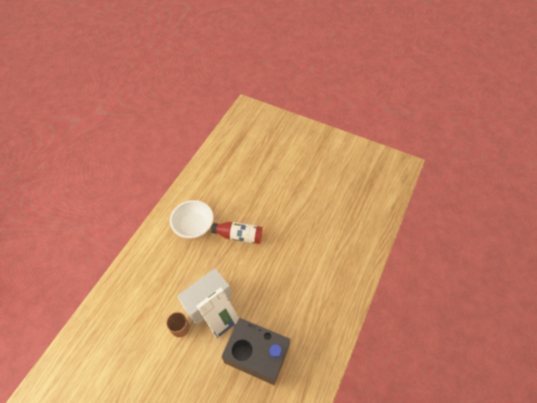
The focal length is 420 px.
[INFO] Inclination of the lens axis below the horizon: 57 degrees
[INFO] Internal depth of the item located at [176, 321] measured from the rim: 0.047 m
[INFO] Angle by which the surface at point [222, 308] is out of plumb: 31 degrees
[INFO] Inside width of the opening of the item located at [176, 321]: 0.046 m
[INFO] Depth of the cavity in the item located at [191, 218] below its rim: 0.029 m
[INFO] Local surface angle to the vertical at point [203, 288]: 90 degrees
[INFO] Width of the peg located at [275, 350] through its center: 0.025 m
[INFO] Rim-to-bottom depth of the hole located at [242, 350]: 0.057 m
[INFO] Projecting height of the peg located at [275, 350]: 0.016 m
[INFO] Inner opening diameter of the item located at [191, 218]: 0.113 m
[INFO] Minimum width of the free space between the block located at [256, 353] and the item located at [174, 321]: 0.114 m
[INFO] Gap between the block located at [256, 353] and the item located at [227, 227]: 0.224 m
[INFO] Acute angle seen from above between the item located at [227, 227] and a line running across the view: 10 degrees
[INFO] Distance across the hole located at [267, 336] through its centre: 0.018 m
